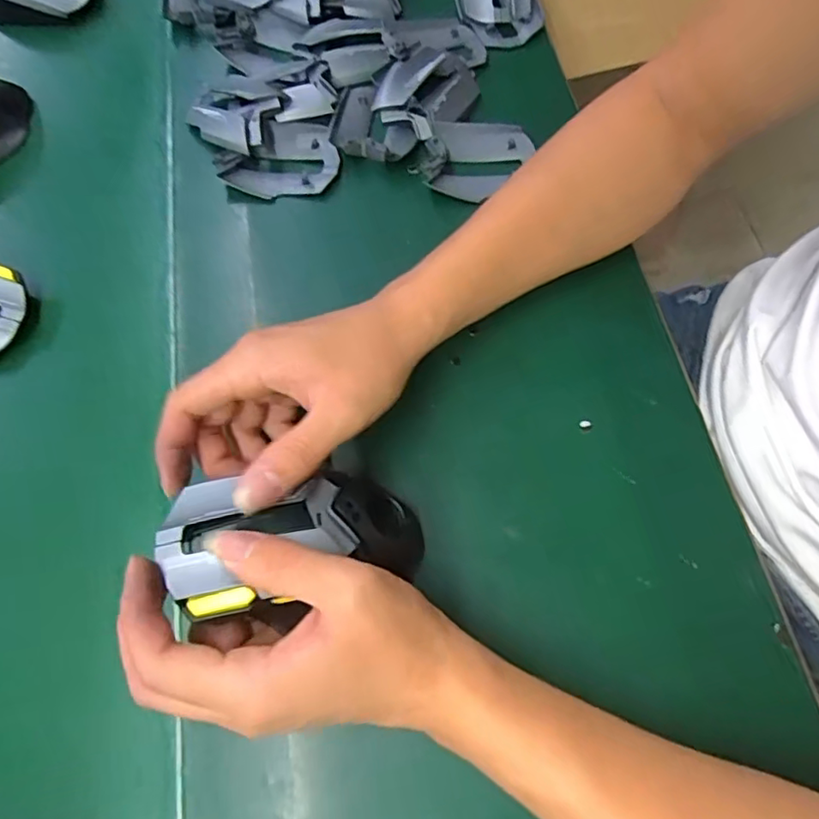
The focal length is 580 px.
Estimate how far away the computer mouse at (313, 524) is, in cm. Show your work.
Opposite edges: (154, 562), (416, 515)
Real size ≈ 12.3 cm
Apparent size = √((416 - 154)² + (562 - 515)²) = 266 px
Distance from the camera = focal length × real size / apparent size = 580 × 12.3 / 266 = 26.8 cm
